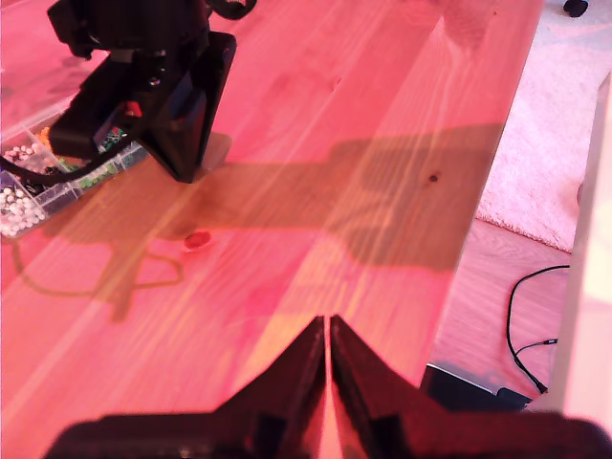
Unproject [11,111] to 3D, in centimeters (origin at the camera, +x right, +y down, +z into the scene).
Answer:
(-21.4, -8.8, 30.8)

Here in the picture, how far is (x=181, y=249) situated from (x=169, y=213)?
0.027m

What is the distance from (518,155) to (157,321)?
1.350m

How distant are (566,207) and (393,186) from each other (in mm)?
1157

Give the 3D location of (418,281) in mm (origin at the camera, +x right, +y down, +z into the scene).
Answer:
(63, 28, 257)

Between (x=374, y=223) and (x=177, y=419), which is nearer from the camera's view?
(x=177, y=419)

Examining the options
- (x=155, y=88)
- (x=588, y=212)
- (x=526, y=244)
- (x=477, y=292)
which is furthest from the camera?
(x=526, y=244)

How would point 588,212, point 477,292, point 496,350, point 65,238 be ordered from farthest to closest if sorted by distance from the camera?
1. point 477,292
2. point 496,350
3. point 588,212
4. point 65,238

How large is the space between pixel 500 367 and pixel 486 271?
24.7 cm

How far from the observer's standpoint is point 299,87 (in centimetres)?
34.3

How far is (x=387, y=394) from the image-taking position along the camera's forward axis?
8.5 cm

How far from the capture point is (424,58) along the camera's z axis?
14.67 inches

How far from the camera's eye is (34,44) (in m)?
0.349

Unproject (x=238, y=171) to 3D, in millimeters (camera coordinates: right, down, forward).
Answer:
(-50, -43, 293)

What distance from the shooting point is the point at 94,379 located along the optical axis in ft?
0.711

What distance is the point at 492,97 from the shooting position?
0.353 m

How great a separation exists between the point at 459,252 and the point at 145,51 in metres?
0.206

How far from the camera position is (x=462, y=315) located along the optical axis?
1048mm

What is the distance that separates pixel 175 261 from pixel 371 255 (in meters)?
0.117

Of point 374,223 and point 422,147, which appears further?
point 422,147

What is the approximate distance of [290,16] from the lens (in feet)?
1.288

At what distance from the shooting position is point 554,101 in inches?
58.25
